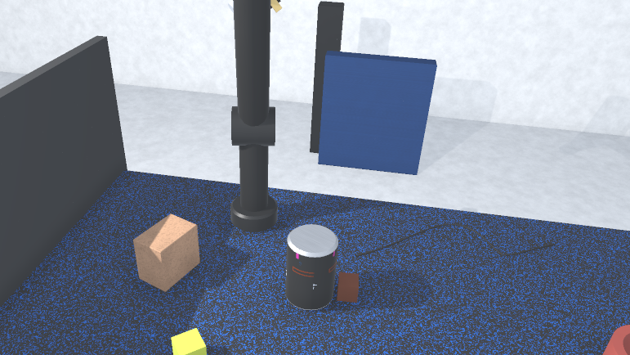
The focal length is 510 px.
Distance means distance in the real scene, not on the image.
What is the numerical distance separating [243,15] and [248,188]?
0.316m

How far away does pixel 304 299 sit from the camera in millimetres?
751

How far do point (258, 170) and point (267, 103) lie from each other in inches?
4.94

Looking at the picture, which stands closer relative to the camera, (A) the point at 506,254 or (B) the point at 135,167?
(A) the point at 506,254

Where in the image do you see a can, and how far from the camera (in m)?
[310,267], 0.717 m

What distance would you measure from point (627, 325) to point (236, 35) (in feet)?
2.194

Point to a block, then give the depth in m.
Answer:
(347, 287), 0.771 m

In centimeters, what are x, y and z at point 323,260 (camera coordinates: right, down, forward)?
(1.1, 11.6, 71.5)

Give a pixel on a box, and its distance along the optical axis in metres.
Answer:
(167, 252), 0.752 metres

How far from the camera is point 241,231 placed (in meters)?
0.920

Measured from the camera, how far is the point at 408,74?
8.026 feet

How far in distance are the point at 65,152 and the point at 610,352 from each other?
2.850 feet

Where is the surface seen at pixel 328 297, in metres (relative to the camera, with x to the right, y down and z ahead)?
(0.021, 0.178, 0.766)

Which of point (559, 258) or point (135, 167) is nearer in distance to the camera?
point (559, 258)

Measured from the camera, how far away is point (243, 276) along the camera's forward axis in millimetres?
819

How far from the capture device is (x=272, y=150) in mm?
2874

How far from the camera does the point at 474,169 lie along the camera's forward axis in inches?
110.60

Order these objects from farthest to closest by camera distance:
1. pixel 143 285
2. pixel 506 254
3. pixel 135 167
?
pixel 135 167
pixel 506 254
pixel 143 285

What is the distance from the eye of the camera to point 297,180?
261.1 centimetres

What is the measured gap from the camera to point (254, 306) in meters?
0.766
